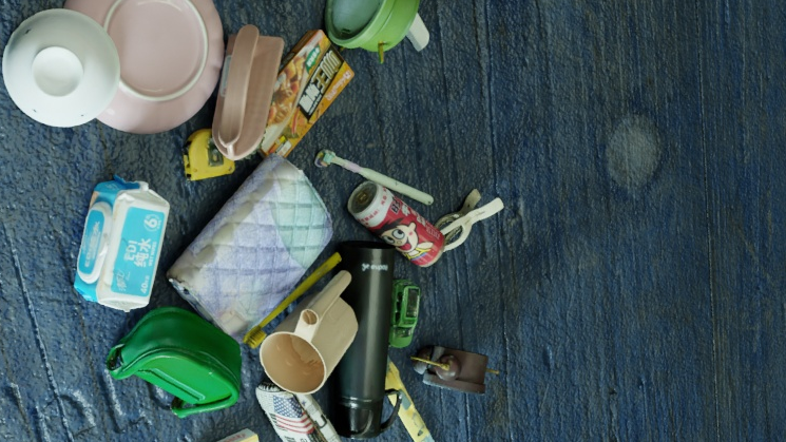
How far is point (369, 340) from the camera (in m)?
1.182
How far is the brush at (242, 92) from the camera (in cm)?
105.9
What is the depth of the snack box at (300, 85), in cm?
113.6
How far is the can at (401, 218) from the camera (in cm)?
122.0
